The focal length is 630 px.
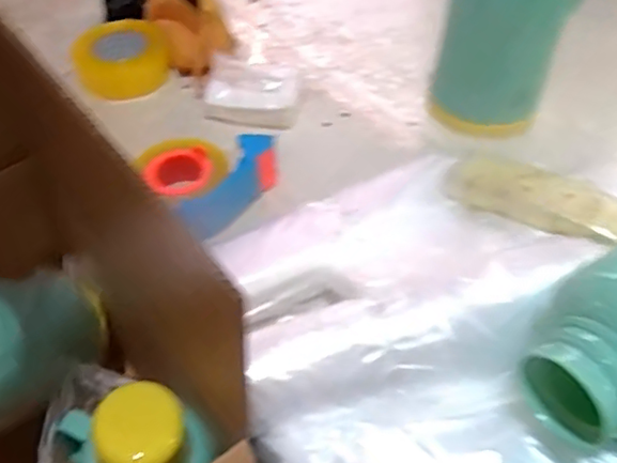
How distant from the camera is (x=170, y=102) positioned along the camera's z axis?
866 mm

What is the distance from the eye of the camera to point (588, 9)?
0.897 m

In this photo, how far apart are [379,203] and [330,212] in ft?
0.171

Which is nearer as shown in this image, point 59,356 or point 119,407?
point 119,407

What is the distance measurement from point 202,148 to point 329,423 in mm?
335

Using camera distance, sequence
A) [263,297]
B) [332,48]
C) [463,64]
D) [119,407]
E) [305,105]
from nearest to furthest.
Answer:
1. [119,407]
2. [263,297]
3. [463,64]
4. [305,105]
5. [332,48]

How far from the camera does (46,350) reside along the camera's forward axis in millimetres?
603

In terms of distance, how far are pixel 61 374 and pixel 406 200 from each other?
0.397 metres

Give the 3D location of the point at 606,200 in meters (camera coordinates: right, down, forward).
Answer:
(0.275, -0.031, 0.632)

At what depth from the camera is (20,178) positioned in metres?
0.693

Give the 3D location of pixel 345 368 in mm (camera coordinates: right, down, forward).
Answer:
(28, 110, 530)

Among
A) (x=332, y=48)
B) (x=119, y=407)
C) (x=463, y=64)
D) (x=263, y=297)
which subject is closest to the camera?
(x=119, y=407)

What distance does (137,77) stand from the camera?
88.2cm

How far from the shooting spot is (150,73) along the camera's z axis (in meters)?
0.882

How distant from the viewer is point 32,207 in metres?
0.715

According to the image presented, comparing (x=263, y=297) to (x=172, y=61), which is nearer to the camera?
(x=263, y=297)

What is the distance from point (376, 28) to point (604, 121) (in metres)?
0.352

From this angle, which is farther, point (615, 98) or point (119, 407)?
point (615, 98)

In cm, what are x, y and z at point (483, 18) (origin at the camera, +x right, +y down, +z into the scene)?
(19.3, -23.9, 72.3)

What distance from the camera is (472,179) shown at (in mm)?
667

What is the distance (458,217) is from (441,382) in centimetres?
18.9

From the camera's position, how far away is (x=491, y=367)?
1.766ft

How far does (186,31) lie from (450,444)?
2.085 feet
